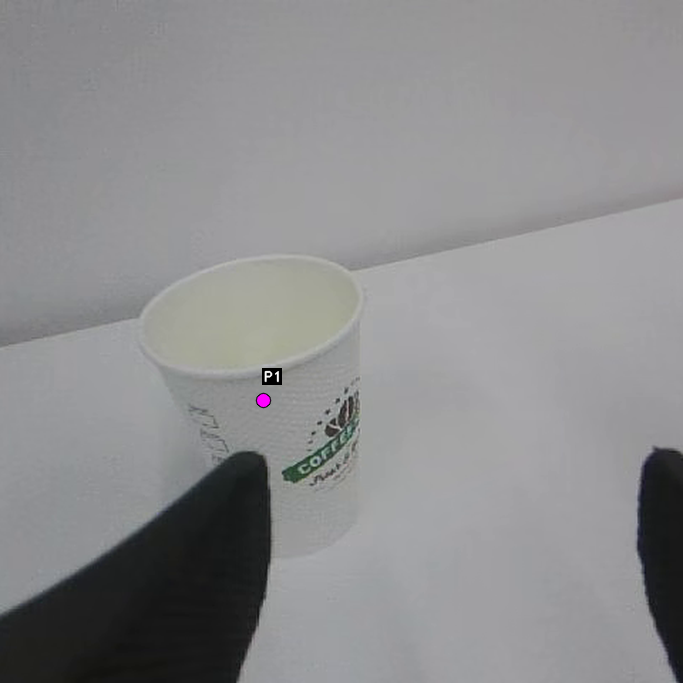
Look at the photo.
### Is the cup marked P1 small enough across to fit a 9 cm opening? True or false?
True.

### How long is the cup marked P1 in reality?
11.9 cm.

